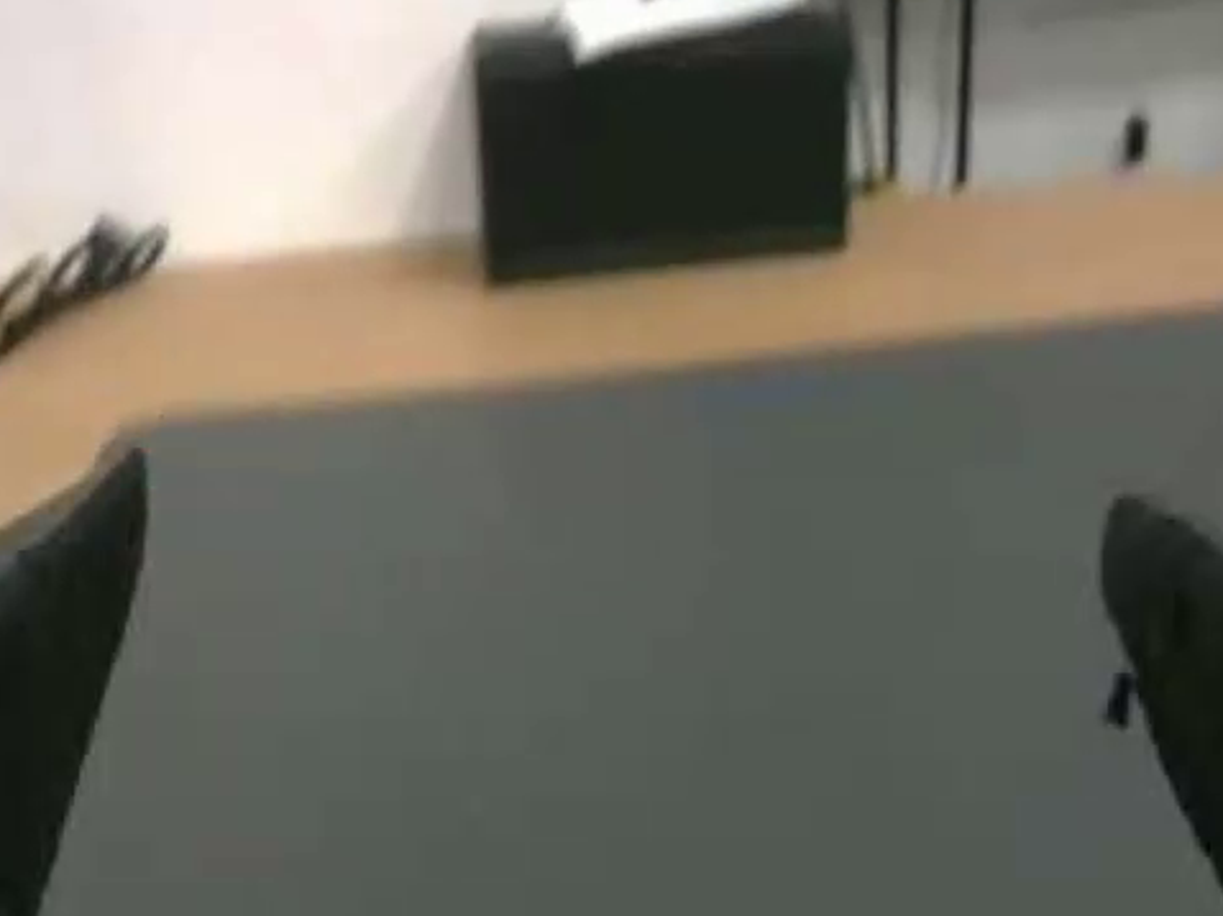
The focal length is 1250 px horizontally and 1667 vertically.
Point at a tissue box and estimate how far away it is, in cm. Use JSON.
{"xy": [669, 131], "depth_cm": 66.0}
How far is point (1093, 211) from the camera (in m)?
0.690
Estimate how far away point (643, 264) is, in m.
0.677
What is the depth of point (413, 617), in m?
0.379
